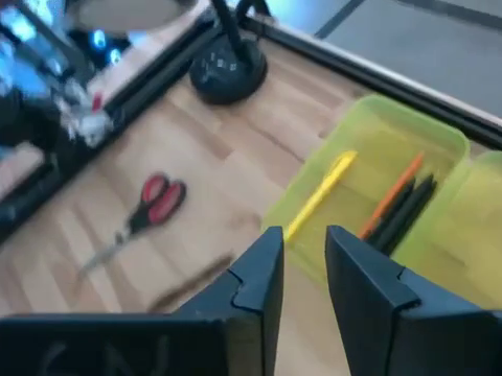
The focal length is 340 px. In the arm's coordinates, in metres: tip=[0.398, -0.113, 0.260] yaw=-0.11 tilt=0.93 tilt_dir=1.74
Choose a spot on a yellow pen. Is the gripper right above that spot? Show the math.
Yellow pen: at (344, 161)
Going straight down, the gripper lands at: (384, 334)
Error right in the picture ≈ -0.017 m
Error up in the picture ≈ 0.192 m
Picture right, in the arm's axes = (cos(yaw), sin(yaw)) = (cos(-0.11), sin(-0.11)) = (0.994, -0.110)
Picture up, in the arm's axes = (-sin(yaw), cos(yaw)) = (0.110, 0.994)
Move = error right × picture right + error up × picture up = -0.017 × (0.994, -0.110) + 0.192 × (0.110, 0.994) = (0.004, 0.193) m
New position = tip + move = (0.398, -0.113) + (0.004, 0.193) = (0.402, 0.080) m
Distance to move = √(0.004² + 0.193²) = 0.193 m
Lined up (within 0.02 m)? 0.193 ≥ 0.02, so no
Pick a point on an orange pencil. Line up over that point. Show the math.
Orange pencil: at (416, 163)
Going straight down, the gripper lands at: (384, 334)
Error right in the picture ≈ 0.062 m
Error up in the picture ≈ 0.178 m
Picture right, in the arm's axes = (cos(yaw), sin(yaw)) = (cos(-0.11), sin(-0.11)) = (0.994, -0.110)
Picture up, in the arm's axes = (-sin(yaw), cos(yaw)) = (0.110, 0.994)
Move = error right × picture right + error up × picture up = 0.062 × (0.994, -0.110) + 0.178 × (0.110, 0.994) = (0.081, 0.170) m
New position = tip + move = (0.398, -0.113) + (0.081, 0.170) = (0.479, 0.057) m
Distance to move = √(0.081² + 0.170²) = 0.188 m
Already lined up (within 0.02 m)? 0.188 ≥ 0.02, so no
